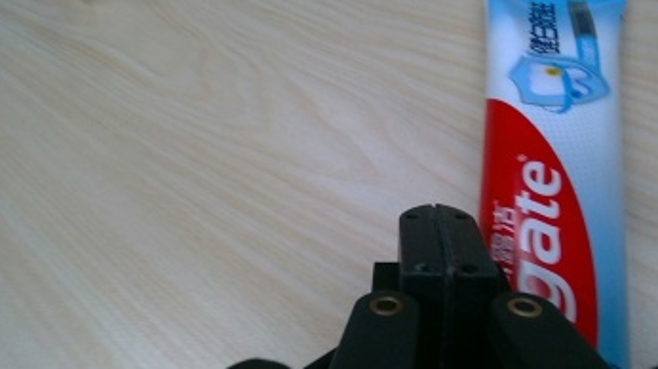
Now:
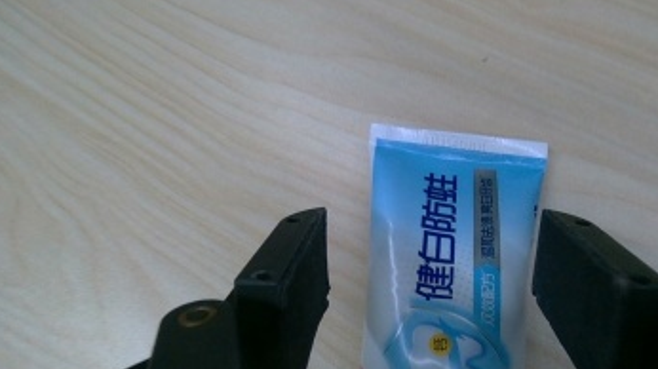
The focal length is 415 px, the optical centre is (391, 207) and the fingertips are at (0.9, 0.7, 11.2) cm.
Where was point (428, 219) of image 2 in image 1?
[534, 20]
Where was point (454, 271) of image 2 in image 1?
[559, 42]
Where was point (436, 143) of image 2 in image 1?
out of view
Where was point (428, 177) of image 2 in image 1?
[531, 3]
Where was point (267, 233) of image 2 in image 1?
[398, 58]
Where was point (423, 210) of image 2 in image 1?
[529, 15]
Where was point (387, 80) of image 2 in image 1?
out of view
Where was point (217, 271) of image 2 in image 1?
[360, 86]
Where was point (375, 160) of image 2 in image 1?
out of view
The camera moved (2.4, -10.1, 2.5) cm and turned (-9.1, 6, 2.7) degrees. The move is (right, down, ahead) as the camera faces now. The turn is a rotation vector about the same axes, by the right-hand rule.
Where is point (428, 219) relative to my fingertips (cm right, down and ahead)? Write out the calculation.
Match in image 1: (534, 20)
Lens distortion: small
With the camera's turn undone = (534, 20) rotated by (9.1, -6, -2.7) degrees = (486, -65)
Disparity in y = -65 - 219 = -284 px
Pixels from centre = -65 - 207 = -272 px
Depth = (focal length * move down - pixels from centre * move ahead) / disparity = (415 * (-10.1) - (-272) * 2.5) / (-284) = (-4191.5 - (-680)) / (-284) = -3511.5 / (-284) = 12.4 cm
Right of the camera = (x - centre x) * depth / focal length = (428 - 391) * 12.4 / 415 = 1.1 cm
Down from the camera = (y - centre y) * depth / focal length = (219 - 207) * 12.4 / 415 = 0.4 cm
Offset = (right, down, depth) - fingertips = (1.1, 0.4, 12.4) - (0.9, 0.7, 11.2) = (0.2, -0.3, 1.2) cm
Between the fingers? maybe
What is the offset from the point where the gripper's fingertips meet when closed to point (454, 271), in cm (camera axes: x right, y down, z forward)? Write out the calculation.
Match in image 1: (559, 42)
Lens distortion: small
With the camera's turn undone = (559, 42) rotated by (9.1, -6, -2.7) degrees = (512, -40)
Disparity in y = -40 - 271 = -311 px
Pixels from centre = -40 - 207 = -247 px
Depth = (focal length * move down - pixels from centre * move ahead) / disparity = (415 * (-10.1) - (-247) * 2.5) / (-311) = (-4191.5 - (-617.5)) / (-311) = -3574 / (-311) = 11.5 cm
Right of the camera = (x - centre x) * depth / focal length = (454 - 391) * 11.5 / 415 = 1.7 cm
Down from the camera = (y - centre y) * depth / focal length = (271 - 207) * 11.5 / 415 = 1.8 cm
Offset = (right, down, depth) - fingertips = (1.7, 1.8, 11.5) - (0.9, 0.7, 11.2) = (0.8, 1.1, 0.3) cm
Between the fingers? maybe
